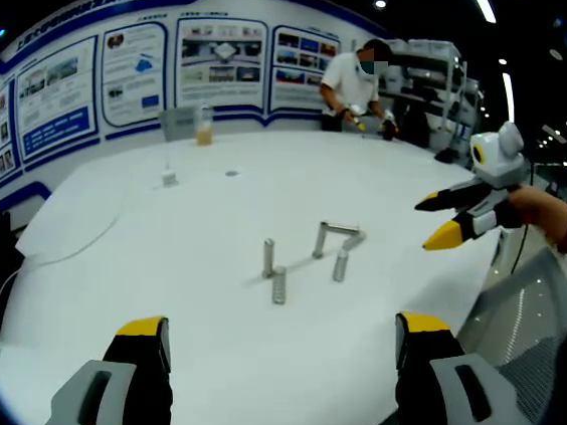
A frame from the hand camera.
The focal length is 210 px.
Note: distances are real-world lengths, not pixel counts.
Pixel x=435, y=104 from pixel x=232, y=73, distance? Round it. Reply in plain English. ~2.2 m
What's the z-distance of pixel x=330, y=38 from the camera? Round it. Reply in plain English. Roughly 2.0 m from the viewpoint.
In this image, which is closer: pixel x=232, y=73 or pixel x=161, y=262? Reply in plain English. Pixel x=161, y=262 is closest.
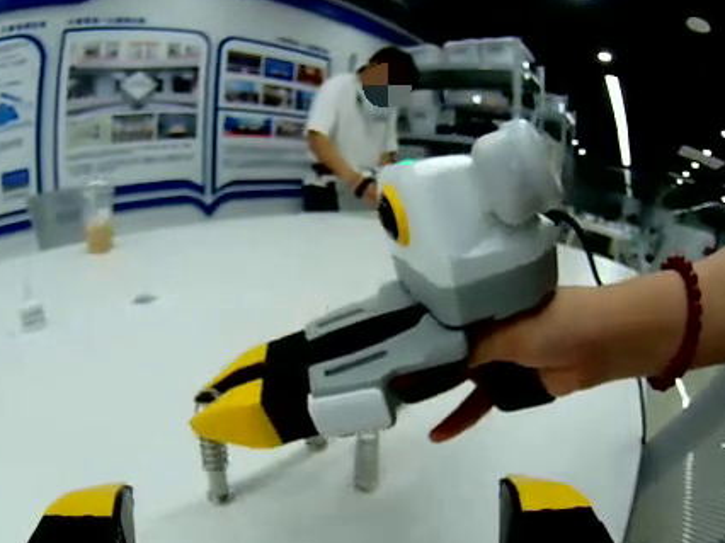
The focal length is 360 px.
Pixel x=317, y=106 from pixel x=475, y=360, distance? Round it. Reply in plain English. ~1.6 m
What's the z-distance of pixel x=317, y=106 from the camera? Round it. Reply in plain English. Roughly 1.5 m from the viewpoint.
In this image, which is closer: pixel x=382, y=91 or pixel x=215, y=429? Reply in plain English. Pixel x=215, y=429 is closest.
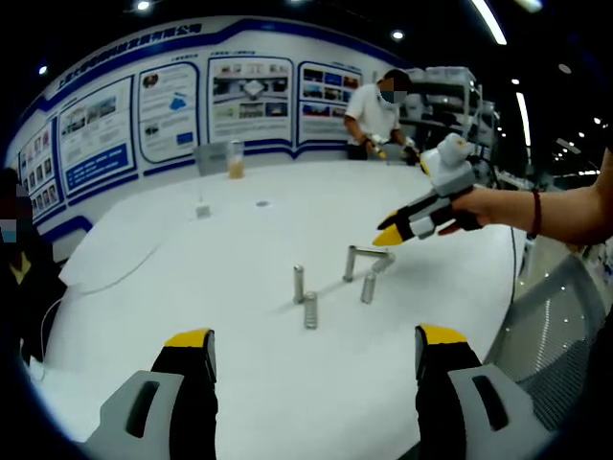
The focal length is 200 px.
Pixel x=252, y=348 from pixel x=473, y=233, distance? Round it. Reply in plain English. ~0.6 m
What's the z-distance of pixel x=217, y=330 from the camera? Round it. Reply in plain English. Roughly 0.2 m from the viewpoint.
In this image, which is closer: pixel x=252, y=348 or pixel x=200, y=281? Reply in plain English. Pixel x=252, y=348 is closest.
